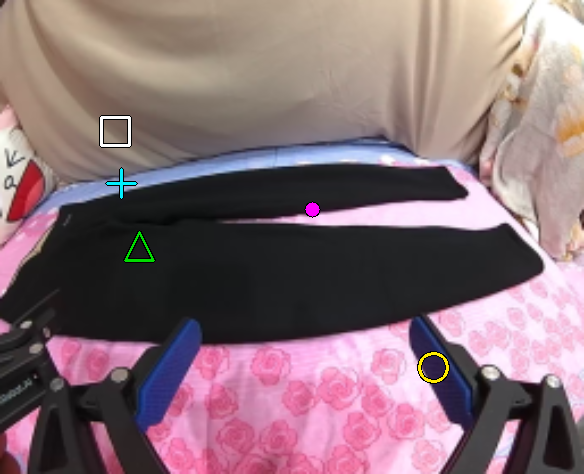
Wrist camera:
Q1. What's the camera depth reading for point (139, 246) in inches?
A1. roughly 12.9 inches

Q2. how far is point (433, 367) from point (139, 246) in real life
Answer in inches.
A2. roughly 14.6 inches

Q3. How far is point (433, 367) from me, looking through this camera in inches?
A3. roughly 3.2 inches

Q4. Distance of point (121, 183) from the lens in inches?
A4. roughly 21.5 inches

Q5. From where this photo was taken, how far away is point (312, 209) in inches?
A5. roughly 15.3 inches

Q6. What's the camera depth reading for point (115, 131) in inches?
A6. roughly 18.0 inches

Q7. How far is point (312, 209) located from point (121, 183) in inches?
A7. roughly 19.6 inches

